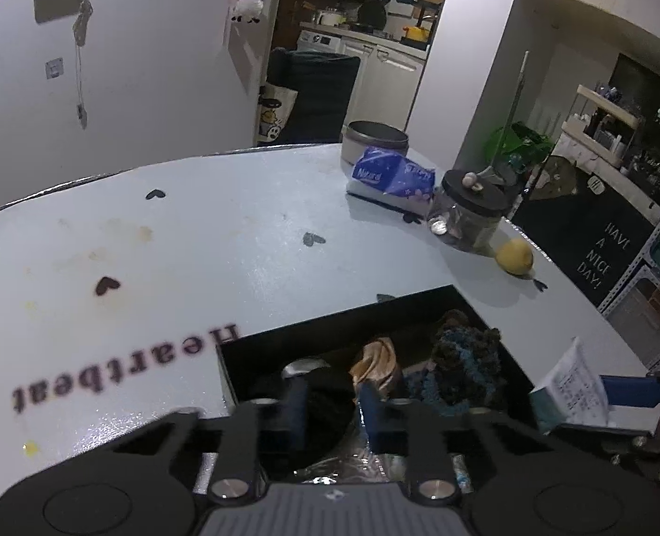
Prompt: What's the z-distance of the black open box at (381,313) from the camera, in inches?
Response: approximately 10.1in

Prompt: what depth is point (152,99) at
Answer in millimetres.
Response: approximately 879mm

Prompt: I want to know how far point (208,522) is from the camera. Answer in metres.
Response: approximately 0.045m

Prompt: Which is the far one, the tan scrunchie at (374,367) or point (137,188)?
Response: point (137,188)

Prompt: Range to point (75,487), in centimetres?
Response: approximately 4.3cm

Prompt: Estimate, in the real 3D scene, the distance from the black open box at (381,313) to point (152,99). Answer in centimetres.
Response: approximately 101.5cm

